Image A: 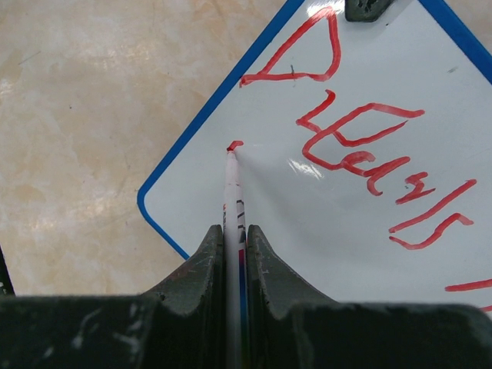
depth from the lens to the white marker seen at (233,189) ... 0.163 m.
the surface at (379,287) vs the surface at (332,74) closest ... The surface at (332,74).
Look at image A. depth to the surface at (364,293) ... 0.206 m.
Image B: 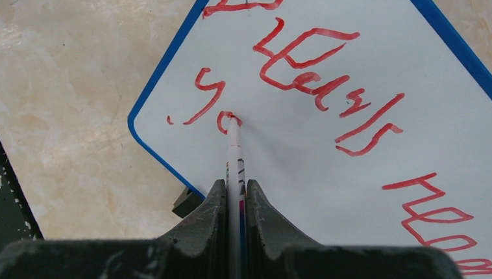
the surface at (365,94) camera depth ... 0.154 m.
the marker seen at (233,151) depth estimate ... 0.160 m.
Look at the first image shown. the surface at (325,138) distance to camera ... 0.168 m.
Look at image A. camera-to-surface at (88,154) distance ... 0.264 m.
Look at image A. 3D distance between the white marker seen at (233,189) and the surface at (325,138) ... 0.053 m.
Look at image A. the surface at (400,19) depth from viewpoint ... 0.128 m.
